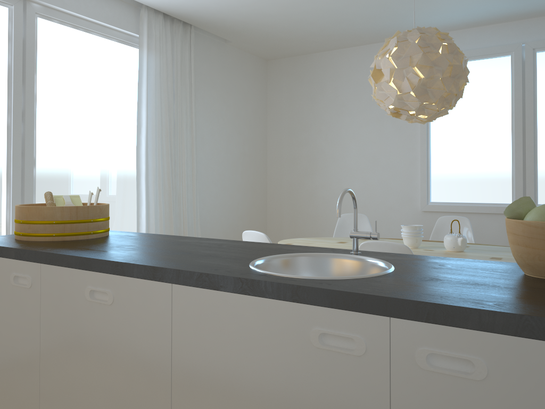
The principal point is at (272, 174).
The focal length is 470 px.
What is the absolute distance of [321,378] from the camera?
40.7 inches

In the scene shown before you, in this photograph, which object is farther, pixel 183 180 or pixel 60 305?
pixel 183 180

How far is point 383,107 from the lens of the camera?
3.22m

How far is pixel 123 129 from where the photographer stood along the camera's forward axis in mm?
4057

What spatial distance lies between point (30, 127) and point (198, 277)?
265cm

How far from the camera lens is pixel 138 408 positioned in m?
1.33

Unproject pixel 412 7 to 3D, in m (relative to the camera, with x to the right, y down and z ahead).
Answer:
(1.21, -1.45, 4.07)

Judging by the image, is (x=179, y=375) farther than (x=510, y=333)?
Yes

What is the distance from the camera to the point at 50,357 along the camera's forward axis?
155cm

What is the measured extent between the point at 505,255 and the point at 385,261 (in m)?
2.00

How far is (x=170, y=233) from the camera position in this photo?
421 cm

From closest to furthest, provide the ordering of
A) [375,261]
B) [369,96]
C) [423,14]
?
[375,261], [423,14], [369,96]

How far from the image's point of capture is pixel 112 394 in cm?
139

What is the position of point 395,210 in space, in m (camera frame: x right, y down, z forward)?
(1.30, 0.37, 4.99)

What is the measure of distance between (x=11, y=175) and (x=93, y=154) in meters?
0.70

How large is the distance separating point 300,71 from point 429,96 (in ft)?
9.35

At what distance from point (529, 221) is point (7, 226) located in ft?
10.4

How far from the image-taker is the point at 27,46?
3.30m

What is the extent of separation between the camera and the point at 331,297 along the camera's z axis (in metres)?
1.02

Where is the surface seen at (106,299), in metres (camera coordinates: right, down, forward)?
(-0.51, 0.38, 1.43)

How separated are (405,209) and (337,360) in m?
4.11

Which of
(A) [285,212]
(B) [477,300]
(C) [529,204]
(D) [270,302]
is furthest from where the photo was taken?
(A) [285,212]

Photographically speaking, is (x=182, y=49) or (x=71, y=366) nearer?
(x=71, y=366)
